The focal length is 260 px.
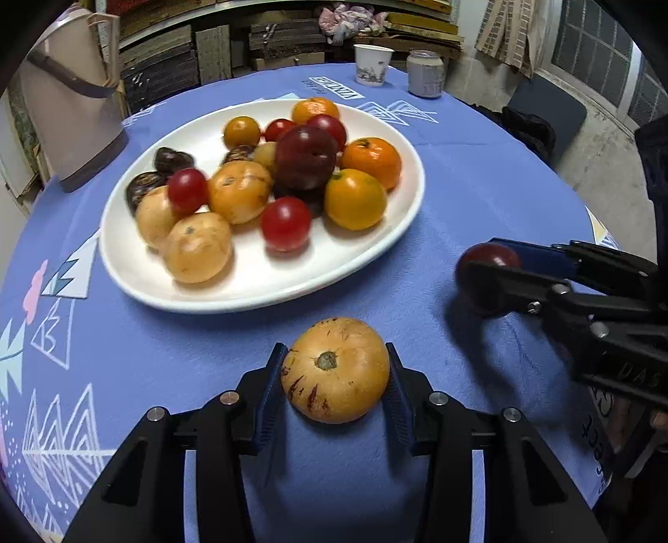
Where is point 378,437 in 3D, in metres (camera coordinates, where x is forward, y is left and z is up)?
(0.108, -0.021, -0.074)

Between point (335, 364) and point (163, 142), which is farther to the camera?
point (163, 142)

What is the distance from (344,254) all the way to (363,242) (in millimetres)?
14

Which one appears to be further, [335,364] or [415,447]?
[335,364]

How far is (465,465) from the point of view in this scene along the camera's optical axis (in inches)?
1.88

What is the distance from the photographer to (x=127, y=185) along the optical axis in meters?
0.159

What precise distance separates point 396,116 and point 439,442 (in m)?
0.366

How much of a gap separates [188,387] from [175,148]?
0.230 metres

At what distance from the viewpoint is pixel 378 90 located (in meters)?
0.362

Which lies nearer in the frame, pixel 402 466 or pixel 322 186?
pixel 402 466

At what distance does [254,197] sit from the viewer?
143 mm

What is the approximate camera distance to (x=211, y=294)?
0.133 meters

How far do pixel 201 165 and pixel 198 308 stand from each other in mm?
178

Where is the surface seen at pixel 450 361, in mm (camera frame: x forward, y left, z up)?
(128, -64, -43)

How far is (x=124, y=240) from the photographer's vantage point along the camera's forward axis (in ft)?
0.462

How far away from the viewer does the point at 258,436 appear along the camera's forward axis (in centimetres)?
6.6

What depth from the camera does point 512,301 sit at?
0.281ft
